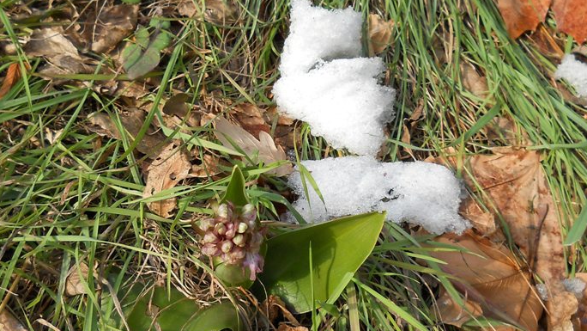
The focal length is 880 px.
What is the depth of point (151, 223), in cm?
59.5
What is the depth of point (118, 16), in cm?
66.5
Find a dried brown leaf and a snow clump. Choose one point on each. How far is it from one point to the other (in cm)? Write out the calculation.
Dried brown leaf: pixel (532, 229), depth ≈ 64.2 cm
Snow clump: pixel (381, 191), depth ≈ 62.4 cm
Difference in the image plane ≈ 11.5 cm
Depth difference = 64.2 - 62.4 = 1.8 cm
Distance = √(difference in the image plane² + depth difference²) = √(11.5² + 1.8²) = 11.6 cm
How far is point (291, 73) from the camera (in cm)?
65.6
